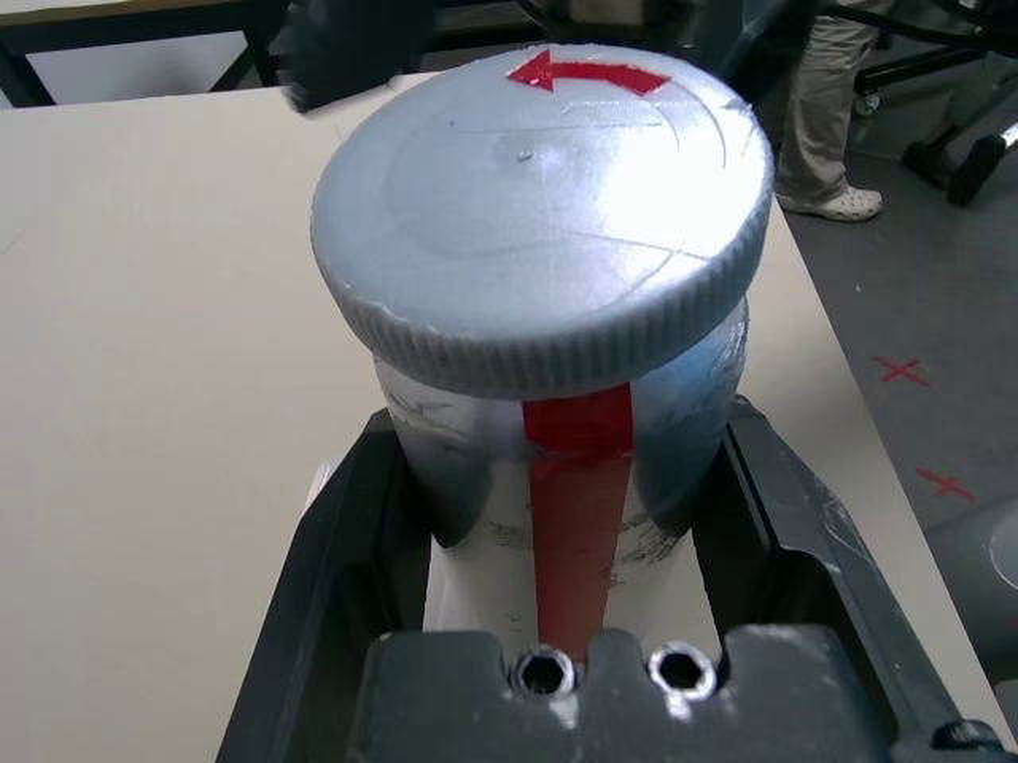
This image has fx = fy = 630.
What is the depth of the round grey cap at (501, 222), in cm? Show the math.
Physical span ≈ 5.0 cm
Opposite edges: (312, 222), (765, 222)
Span in pixels = 765 − 312 = 453 px
Depth = focal length × physical span / span in pixels = 630 × 5.0 / 453 = 7.0 cm
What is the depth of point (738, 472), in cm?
8.9
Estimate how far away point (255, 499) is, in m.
0.309
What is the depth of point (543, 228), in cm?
6.5
